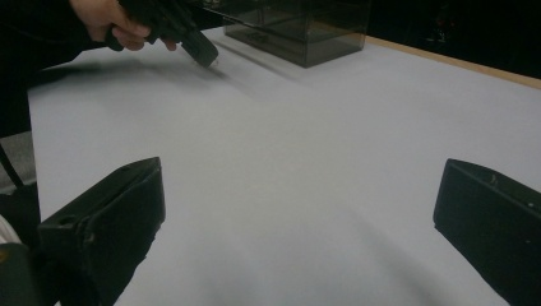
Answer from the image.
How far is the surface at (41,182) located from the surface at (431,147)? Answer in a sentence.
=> The 3D distance between the surface at (41,182) and the surface at (431,147) comes to 33.1 centimetres.
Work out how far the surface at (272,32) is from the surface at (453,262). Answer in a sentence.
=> The estimated distance from the surface at (453,262) to the surface at (272,32) is 36.8 centimetres.
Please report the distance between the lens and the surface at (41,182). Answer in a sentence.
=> The estimated depth of the surface at (41,182) from the camera is 22.1 centimetres.
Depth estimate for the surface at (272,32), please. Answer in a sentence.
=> The surface at (272,32) appears at a camera distance of 41.4 centimetres.
